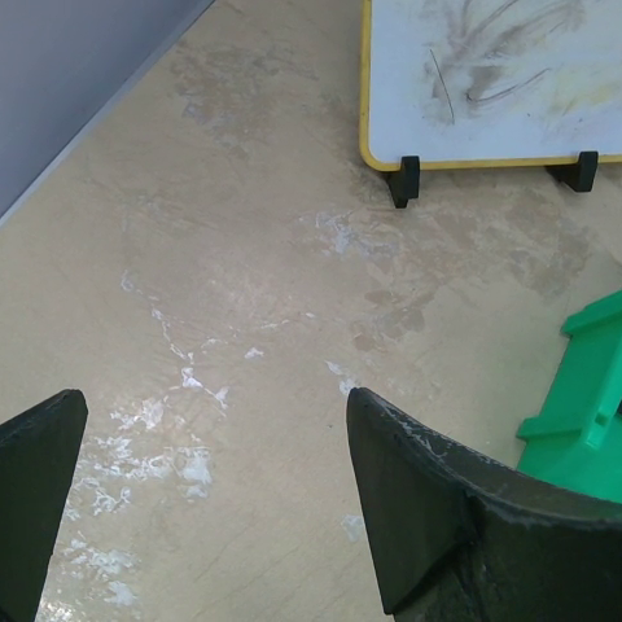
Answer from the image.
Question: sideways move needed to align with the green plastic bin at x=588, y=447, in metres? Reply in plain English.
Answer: Approximately 0.201 metres to the right.

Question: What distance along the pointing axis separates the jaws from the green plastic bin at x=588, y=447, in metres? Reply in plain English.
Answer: 0.050 metres.

